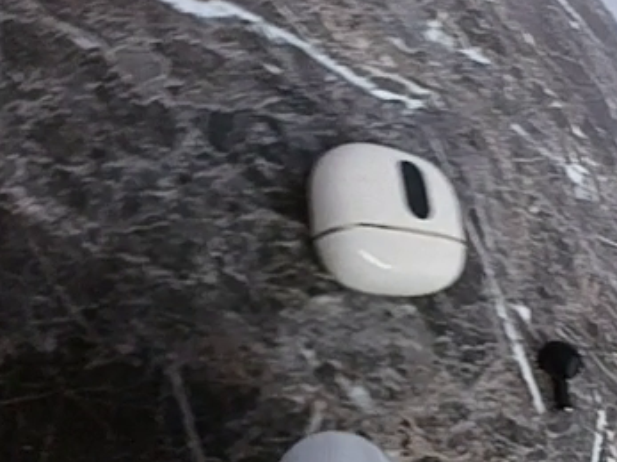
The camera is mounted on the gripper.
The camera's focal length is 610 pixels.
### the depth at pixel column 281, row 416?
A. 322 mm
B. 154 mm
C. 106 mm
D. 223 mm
B.

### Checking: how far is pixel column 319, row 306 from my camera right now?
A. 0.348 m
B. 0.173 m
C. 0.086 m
B.

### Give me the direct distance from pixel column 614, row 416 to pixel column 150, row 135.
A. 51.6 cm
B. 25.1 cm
B.

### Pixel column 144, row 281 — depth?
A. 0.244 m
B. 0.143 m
B.

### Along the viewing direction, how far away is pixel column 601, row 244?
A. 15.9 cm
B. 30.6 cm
B.

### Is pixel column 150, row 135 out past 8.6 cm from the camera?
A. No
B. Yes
B.

